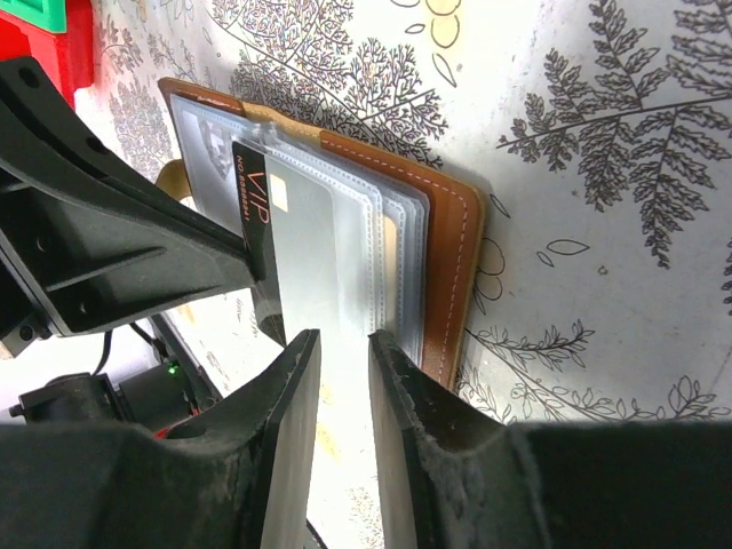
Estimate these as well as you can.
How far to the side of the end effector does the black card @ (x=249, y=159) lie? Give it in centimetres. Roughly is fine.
left: 3
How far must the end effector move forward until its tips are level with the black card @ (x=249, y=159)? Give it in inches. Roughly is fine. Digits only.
2
